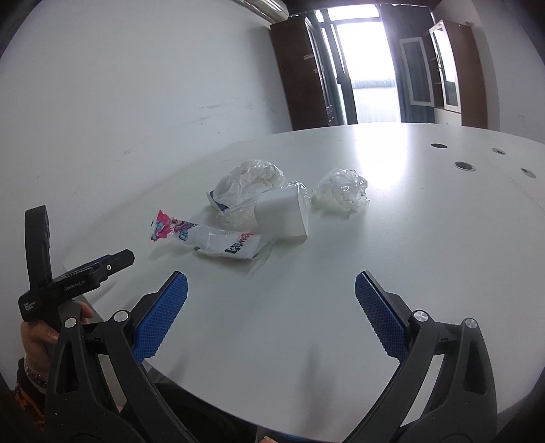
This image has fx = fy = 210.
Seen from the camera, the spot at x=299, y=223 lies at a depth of 10.0 in.
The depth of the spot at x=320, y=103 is 81.7 in.
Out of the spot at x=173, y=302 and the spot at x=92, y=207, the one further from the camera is the spot at x=92, y=207.
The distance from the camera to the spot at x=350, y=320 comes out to 6.1 in.
